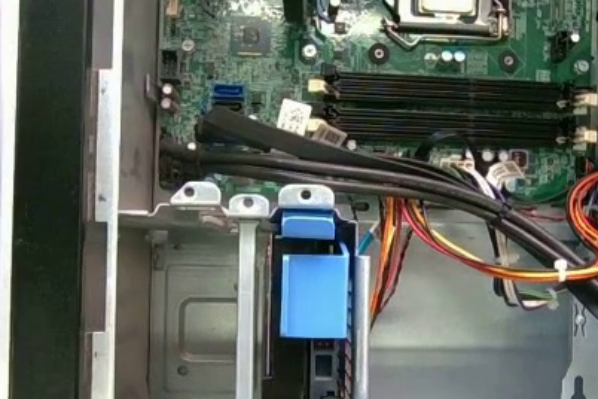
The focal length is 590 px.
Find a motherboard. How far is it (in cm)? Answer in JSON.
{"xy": [388, 18], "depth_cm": 32.9}
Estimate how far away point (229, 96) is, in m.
0.314
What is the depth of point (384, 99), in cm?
32.2
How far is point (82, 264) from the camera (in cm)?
16.4
